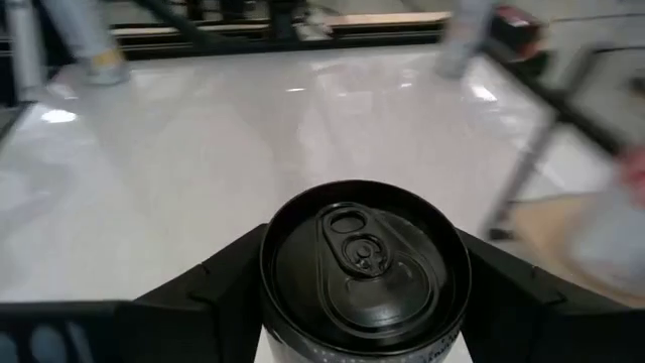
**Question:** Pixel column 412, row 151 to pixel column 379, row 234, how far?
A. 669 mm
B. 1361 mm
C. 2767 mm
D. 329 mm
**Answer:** D

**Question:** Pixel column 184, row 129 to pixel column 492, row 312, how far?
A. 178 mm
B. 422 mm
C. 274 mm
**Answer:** B

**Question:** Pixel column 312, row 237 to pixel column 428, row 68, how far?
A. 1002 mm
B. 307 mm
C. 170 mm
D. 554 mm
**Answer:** D

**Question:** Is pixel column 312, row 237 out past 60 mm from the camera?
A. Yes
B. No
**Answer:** A

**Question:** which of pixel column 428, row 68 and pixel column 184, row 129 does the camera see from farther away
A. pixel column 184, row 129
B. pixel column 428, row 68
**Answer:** B

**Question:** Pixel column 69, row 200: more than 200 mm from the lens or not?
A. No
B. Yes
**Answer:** B

